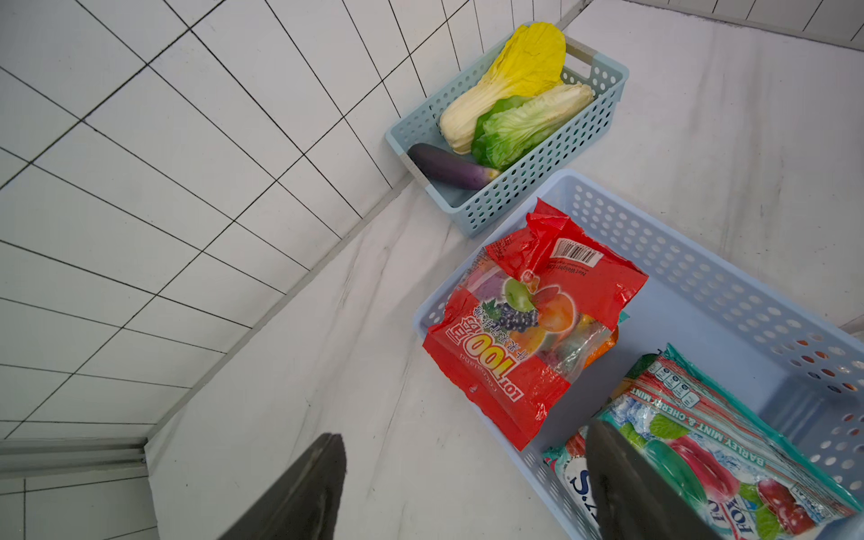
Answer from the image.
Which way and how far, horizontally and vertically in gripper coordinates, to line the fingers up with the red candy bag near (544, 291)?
0.08 m right; 0.05 m down
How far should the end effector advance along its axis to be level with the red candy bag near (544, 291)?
0.17 m
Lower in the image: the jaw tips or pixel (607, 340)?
the jaw tips
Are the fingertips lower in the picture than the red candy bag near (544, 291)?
yes
